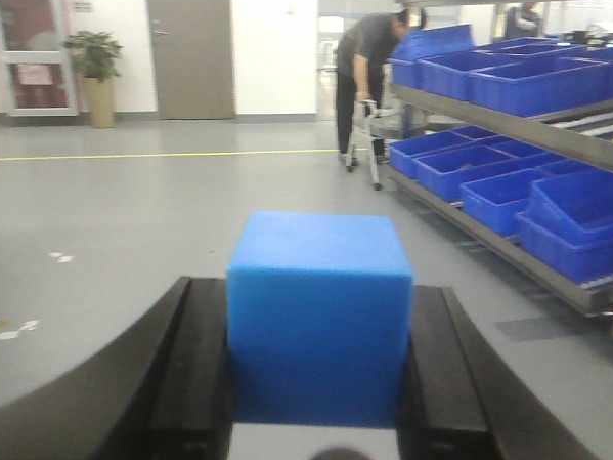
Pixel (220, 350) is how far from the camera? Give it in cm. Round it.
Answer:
approximately 9 cm
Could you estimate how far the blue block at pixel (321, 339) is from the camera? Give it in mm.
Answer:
approximately 94 mm
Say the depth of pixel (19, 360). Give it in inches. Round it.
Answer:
approximately 66 in
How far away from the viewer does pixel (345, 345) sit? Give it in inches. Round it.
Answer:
approximately 4 in
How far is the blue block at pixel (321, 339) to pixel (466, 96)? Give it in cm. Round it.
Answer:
approximately 240 cm
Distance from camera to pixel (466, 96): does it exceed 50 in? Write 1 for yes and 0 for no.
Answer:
1
